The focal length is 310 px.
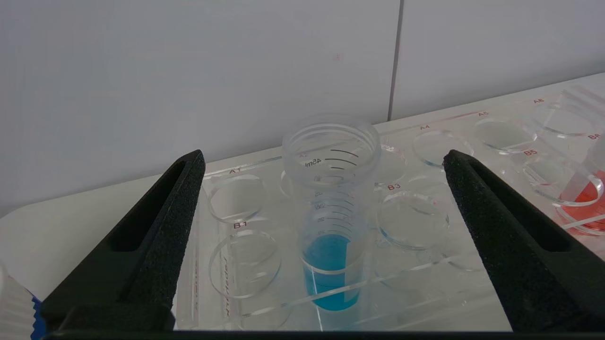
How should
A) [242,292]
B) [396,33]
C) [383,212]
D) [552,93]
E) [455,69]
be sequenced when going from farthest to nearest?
1. [552,93]
2. [455,69]
3. [396,33]
4. [383,212]
5. [242,292]

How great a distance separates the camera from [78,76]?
209 mm

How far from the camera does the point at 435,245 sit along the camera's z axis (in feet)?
0.631

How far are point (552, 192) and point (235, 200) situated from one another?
0.189 m

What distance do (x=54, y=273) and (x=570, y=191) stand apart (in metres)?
0.332

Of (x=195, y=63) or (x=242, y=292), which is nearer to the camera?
(x=242, y=292)

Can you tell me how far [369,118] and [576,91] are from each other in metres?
0.232

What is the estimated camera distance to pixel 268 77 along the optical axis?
24.1cm

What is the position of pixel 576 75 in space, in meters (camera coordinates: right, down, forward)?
(0.308, -0.102, 0.336)

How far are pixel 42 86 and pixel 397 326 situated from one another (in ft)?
0.917

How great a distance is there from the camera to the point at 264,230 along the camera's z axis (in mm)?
183

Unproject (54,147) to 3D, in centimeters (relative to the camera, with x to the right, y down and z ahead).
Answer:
(-19.3, -1.6, 23.8)

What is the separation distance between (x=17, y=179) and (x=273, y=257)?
0.768ft

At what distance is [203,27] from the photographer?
8.14 inches

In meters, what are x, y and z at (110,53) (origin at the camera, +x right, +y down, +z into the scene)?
(-0.128, -0.078, 0.204)

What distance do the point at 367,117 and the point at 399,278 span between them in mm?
154

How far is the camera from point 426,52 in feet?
0.857

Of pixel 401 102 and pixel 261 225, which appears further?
pixel 401 102

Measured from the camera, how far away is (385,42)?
0.246 metres

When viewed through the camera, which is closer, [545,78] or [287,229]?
[287,229]

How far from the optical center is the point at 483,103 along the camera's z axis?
0.314 m

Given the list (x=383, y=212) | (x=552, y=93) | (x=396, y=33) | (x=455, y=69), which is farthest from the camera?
(x=552, y=93)

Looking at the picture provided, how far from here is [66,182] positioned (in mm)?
262
